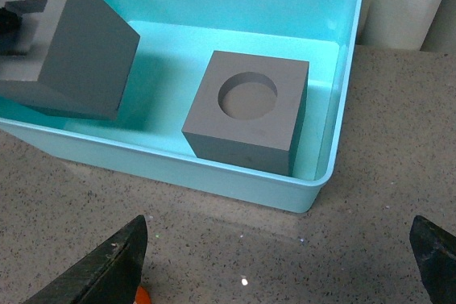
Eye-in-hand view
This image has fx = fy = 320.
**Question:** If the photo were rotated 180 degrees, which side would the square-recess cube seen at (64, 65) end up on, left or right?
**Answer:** right

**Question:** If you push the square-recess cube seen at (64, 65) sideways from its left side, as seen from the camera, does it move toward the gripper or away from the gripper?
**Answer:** toward the gripper

